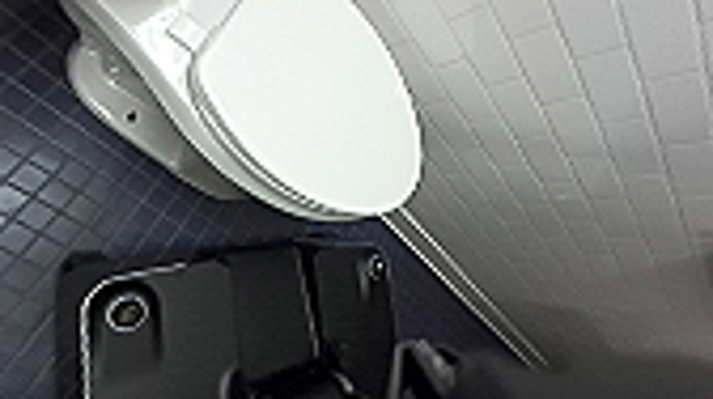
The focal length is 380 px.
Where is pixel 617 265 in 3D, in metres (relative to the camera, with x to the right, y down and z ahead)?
(0.730, 0.152, 1.036)

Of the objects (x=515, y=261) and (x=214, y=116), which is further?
(x=515, y=261)

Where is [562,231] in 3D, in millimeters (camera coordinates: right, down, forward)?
(564, 57, 1012)

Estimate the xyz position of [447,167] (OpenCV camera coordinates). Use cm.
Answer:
(25.2, -11.0, 99.2)

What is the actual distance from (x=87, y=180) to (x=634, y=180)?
1079 millimetres

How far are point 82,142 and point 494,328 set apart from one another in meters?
1.791

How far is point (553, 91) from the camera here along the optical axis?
677 millimetres

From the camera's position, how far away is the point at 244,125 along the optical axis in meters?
0.510

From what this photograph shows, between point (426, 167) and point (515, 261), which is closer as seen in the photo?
point (426, 167)

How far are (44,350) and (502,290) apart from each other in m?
1.390

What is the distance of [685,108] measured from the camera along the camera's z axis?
0.605m

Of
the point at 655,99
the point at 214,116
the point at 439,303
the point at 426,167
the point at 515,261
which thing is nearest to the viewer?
the point at 214,116

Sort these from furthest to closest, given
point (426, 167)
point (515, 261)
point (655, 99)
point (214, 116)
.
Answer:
point (515, 261), point (426, 167), point (655, 99), point (214, 116)

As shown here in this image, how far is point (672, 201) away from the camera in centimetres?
77.5

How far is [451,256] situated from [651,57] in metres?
0.952

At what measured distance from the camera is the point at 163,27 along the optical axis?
461 millimetres

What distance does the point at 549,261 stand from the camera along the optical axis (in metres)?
1.157

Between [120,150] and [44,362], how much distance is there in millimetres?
402

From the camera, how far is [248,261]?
2.532 feet

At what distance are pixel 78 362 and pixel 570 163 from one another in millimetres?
951

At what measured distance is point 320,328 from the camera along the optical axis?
803 millimetres

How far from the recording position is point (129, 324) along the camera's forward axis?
567 millimetres
